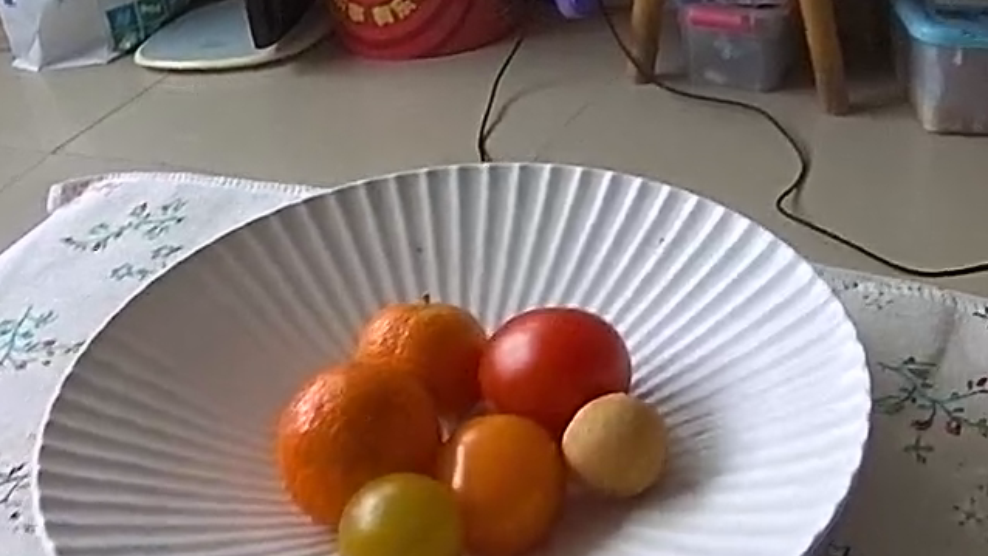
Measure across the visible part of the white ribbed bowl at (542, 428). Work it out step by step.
Actual span: about 20.3 cm
Opposite edges: (36, 511), (869, 376)
Span in pixels = sqrt((869 - 36)^2 + (511 - 376)^2) = 844 px
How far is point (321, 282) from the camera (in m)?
0.349
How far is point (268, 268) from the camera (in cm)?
35.0
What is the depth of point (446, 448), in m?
0.281
